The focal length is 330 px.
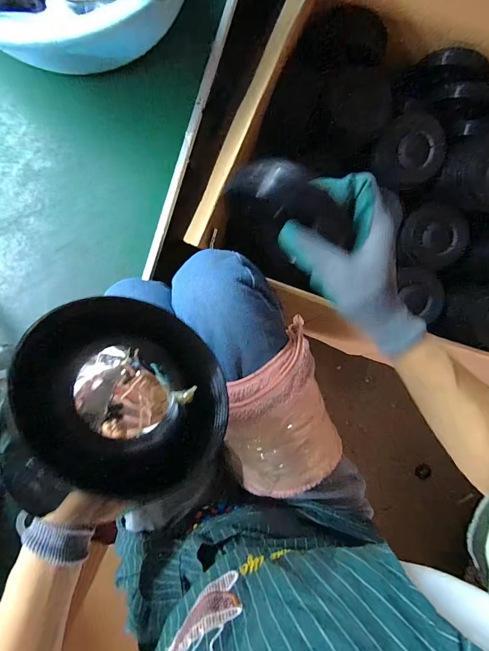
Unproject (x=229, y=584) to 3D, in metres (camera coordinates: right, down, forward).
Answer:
(-0.014, 0.245, 0.315)

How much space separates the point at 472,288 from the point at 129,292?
61.0 centimetres

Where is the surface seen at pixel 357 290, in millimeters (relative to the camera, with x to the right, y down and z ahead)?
(98, -30, 287)

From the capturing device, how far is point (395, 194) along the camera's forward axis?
0.618m

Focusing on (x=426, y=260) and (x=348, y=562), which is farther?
(x=426, y=260)

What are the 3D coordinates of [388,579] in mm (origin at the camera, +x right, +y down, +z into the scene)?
(101, 178, 233)

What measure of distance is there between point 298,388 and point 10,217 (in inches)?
16.86

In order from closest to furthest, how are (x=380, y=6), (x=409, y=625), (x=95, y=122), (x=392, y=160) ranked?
(x=409, y=625)
(x=95, y=122)
(x=380, y=6)
(x=392, y=160)

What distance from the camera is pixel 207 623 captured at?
278 mm

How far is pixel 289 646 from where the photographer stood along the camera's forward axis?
8.43 inches

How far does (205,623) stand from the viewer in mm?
279

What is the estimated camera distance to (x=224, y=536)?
37.1 centimetres

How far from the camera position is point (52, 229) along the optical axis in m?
0.442

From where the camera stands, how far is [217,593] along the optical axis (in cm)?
30.9

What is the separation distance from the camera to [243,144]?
422mm

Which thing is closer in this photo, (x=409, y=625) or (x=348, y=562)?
(x=409, y=625)

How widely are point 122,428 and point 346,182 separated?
258 mm

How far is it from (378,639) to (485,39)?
0.771 m

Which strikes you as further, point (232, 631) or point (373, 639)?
point (232, 631)

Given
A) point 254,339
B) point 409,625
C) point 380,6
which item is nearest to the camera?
point 409,625

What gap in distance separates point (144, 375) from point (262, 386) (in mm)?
148

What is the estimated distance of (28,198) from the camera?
43.6 cm

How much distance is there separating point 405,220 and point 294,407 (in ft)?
1.526
